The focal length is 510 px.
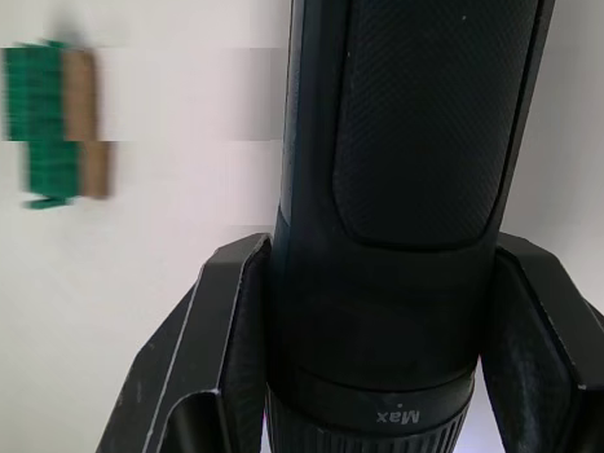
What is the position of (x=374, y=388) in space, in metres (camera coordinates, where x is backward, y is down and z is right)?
(-0.079, 0.025, 0.011)

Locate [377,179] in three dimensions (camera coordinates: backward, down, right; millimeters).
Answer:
(-68, -6, 10)

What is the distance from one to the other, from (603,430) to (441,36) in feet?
0.17

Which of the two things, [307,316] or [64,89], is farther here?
[64,89]

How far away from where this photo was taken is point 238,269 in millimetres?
79

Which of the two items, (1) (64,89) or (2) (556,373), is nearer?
(2) (556,373)

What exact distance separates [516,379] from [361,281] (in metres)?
0.03

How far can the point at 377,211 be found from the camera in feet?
0.23

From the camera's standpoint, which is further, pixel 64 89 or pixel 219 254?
pixel 64 89

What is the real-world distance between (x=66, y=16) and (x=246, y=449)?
0.526 feet

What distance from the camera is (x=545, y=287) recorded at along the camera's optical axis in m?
0.07

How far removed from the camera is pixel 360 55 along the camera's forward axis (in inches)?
2.50

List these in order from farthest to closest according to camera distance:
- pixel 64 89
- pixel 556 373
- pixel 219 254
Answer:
pixel 64 89
pixel 219 254
pixel 556 373

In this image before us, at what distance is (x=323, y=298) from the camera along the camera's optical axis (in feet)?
0.24

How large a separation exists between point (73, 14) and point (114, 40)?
20 mm

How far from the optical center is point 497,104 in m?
0.07

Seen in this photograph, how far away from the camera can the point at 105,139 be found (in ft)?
0.57

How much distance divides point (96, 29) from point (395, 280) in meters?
0.14

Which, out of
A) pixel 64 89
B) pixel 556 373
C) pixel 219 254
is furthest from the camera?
pixel 64 89

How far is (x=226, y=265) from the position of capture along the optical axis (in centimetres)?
8.1

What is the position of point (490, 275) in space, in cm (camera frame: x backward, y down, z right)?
(-7.7, 0.8, 2.9)

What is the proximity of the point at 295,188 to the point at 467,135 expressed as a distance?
2.6 cm

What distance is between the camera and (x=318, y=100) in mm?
69
